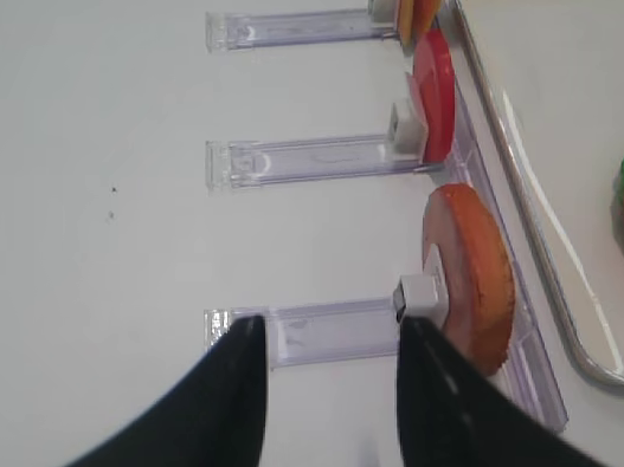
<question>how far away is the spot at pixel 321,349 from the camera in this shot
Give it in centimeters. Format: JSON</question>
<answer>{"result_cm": 32.8}</answer>
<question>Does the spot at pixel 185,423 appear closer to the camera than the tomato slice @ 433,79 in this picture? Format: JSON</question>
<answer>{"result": true}</answer>
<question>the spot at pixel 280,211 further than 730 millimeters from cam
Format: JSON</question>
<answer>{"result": false}</answer>
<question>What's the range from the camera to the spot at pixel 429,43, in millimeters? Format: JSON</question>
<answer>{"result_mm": 347}</answer>
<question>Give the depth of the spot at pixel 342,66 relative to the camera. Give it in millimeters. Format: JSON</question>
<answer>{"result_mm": 446}</answer>
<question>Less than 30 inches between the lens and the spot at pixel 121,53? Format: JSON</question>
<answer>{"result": true}</answer>
